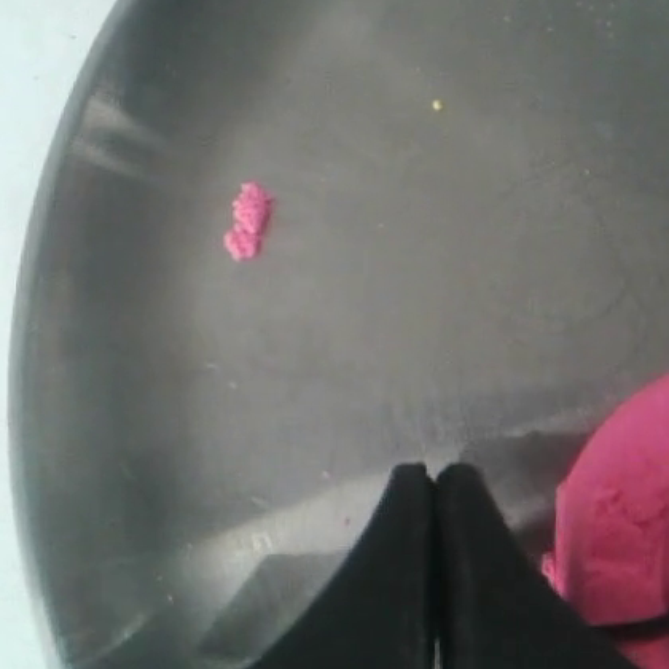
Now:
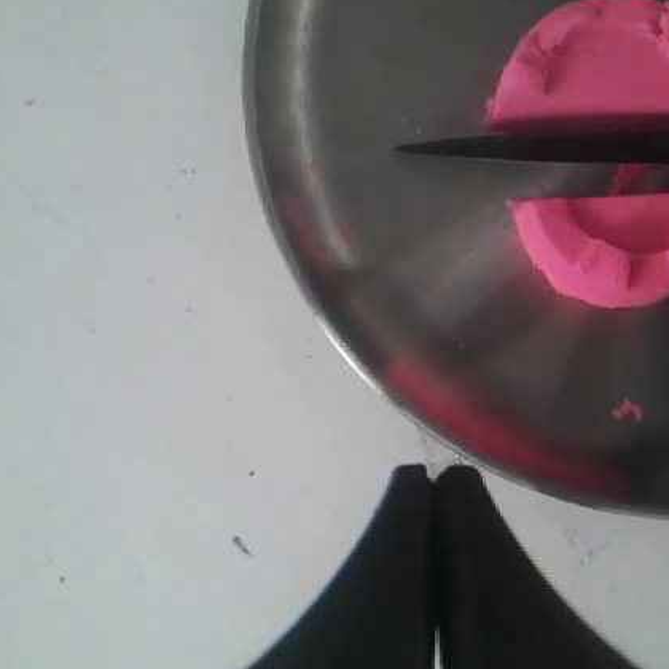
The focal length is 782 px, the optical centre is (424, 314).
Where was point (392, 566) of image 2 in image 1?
on the gripper
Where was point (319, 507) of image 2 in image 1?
out of view
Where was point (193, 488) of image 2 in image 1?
out of view
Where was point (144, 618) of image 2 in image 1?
out of view
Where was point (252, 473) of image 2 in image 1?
out of view
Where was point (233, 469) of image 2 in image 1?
out of view
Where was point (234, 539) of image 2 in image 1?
out of view
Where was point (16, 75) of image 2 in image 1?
out of view
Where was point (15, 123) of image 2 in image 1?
out of view
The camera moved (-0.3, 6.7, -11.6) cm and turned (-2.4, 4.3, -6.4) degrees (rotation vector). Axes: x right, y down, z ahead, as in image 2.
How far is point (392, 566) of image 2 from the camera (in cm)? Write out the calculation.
Match in image 1: it moves with the camera, so can't triangulate
Depth ≈ 8.6 cm
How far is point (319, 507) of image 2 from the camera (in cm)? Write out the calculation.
Match in image 1: out of view, so can't triangulate
Depth ≈ 24.7 cm
